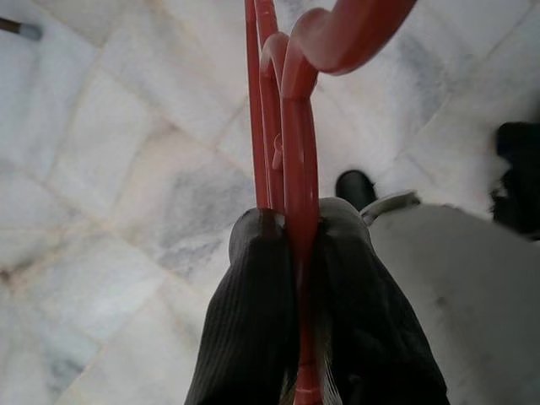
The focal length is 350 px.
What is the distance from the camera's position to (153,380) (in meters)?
0.714

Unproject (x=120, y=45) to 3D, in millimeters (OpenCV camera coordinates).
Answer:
(-278, -283, 616)

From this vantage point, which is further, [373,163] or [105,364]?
[105,364]

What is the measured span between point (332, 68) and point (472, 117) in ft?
2.045

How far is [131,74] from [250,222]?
644mm

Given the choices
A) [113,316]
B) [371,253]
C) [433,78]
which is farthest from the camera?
[113,316]

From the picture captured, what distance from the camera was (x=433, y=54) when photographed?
568 mm

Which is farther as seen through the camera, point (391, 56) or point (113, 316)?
point (113, 316)

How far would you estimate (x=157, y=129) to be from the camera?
0.632 metres

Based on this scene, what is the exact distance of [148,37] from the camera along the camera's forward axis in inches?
23.97

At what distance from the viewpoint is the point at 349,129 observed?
597mm

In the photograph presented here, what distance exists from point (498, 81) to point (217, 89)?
48.1 centimetres

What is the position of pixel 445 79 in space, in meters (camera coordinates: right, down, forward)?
(0.292, -0.206, 0.572)

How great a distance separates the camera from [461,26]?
0.559 m

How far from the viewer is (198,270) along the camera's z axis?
26.46 inches

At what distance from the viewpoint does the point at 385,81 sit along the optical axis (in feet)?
1.902

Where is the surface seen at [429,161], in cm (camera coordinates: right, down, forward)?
(27.6, -7.0, 59.4)

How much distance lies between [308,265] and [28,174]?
30.73 inches

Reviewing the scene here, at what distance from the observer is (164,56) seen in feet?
2.004

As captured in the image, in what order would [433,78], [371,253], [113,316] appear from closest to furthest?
[371,253] → [433,78] → [113,316]

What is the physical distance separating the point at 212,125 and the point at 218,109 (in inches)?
1.21

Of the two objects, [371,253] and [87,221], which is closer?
[371,253]

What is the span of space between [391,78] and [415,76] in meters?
0.041
